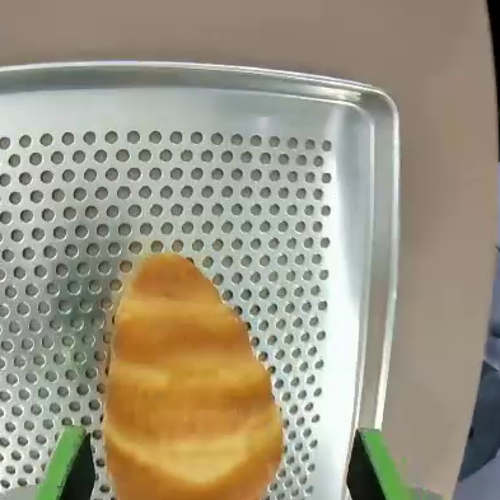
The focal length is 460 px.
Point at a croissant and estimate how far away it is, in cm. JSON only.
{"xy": [191, 416], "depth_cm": 14.6}
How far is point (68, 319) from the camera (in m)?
0.171
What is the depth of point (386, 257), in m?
0.197
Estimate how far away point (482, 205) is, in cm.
21.8
